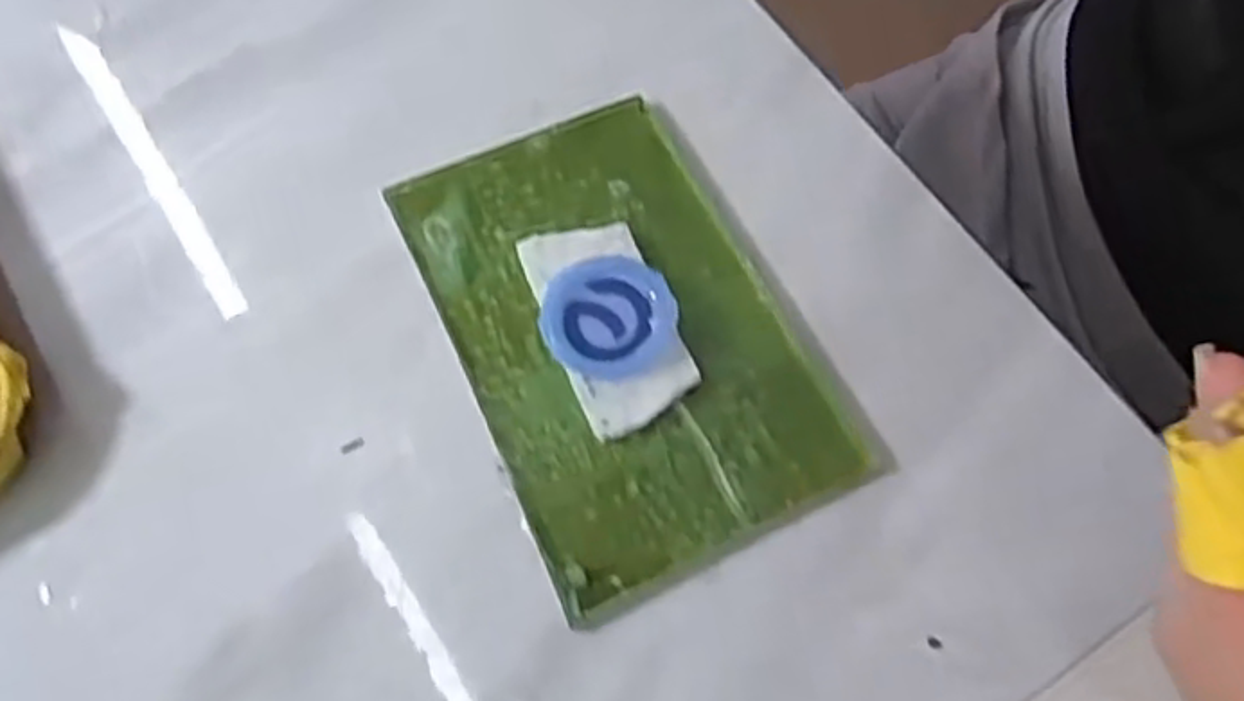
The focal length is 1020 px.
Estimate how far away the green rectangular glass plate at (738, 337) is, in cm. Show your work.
Endpoints: (522, 137), (729, 553)
Physical size ≈ 9.9 cm
Apparent size = √((729 - 522)² + (553 - 137)²) = 465 px
Depth = focal length × physical size / apparent size = 1020 × 9.9 / 465 = 21.7 cm
